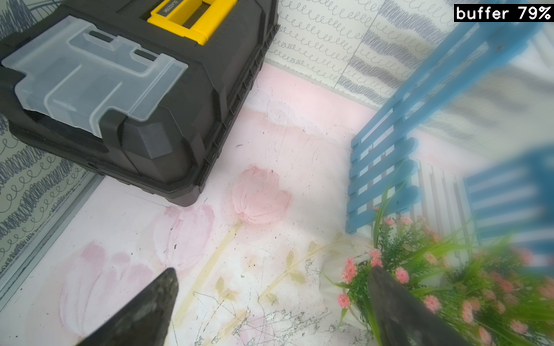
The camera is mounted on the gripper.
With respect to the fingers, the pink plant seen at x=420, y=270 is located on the right.
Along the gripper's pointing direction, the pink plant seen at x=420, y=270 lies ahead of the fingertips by 0.074 m.
